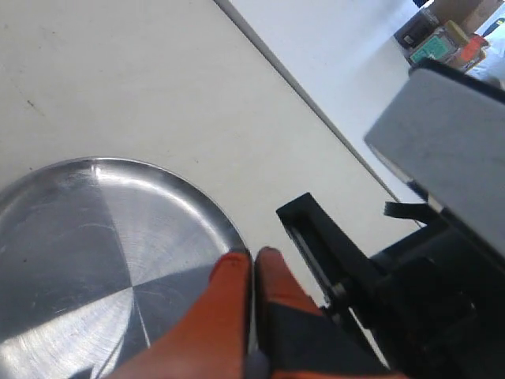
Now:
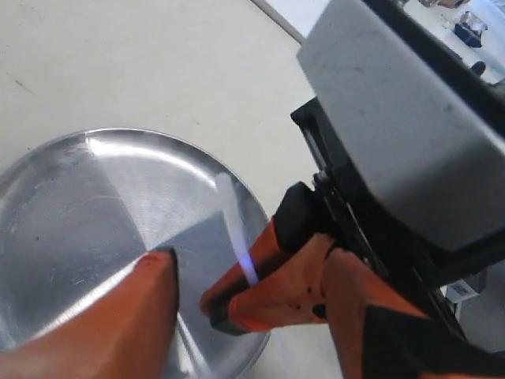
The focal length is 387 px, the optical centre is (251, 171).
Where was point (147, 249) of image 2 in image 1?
[133, 283]
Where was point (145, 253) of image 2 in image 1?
[130, 287]
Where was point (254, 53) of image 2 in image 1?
[260, 102]
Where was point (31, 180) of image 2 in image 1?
[28, 200]
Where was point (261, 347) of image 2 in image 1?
out of view
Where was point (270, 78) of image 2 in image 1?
[272, 128]
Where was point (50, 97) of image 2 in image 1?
[60, 120]
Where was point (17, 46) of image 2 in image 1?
[36, 67]
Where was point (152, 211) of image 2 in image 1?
[143, 245]
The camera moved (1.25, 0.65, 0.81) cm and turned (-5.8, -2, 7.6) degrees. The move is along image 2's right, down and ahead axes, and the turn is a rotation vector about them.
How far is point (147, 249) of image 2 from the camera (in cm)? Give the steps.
Same point in image 1: (133, 283)
Lens distortion: small
Without the rotation = (133, 283) rotated by (5.8, 2, -7.6) degrees = (163, 254)
Disparity in x = 163 − 147 = 16 px
Pixels from centre = 163 − 251 = -88 px
Depth = (focal length × move right − pixels from centre × move ahead) / disparity = (387 × 1.25 − (-88) × 0.81) / 16 = (483.75 − (-71.28)) / 16 = 555.03 / 16 = 34.7 cm
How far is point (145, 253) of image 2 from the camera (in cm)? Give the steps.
Same point in image 1: (130, 287)
Lens distortion: small
Without the rotation = (130, 287) rotated by (5.8, 2, -7.6) degrees = (161, 258)
Disparity in x = 161 − 145 = 16 px
Pixels from centre = 161 − 251 = -90 px
Depth = (focal length × move right − pixels from centre × move ahead) / disparity = (387 × 1.25 − (-90) × 0.81) / 16 = (483.75 − (-72.9)) / 16 = 556.65 / 16 = 34.8 cm
